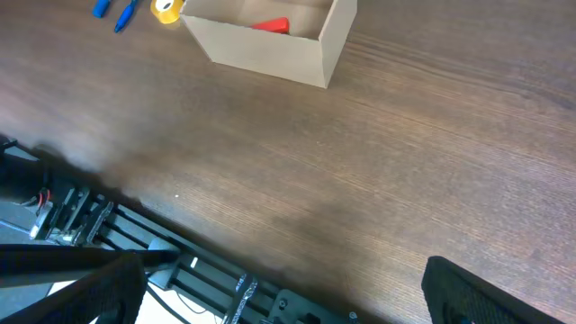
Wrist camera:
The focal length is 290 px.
the box at [297, 57] side-to-side offset relative to the gripper: right 1.3 cm
camera-to-box at [297, 57] distance: 37.0 cm
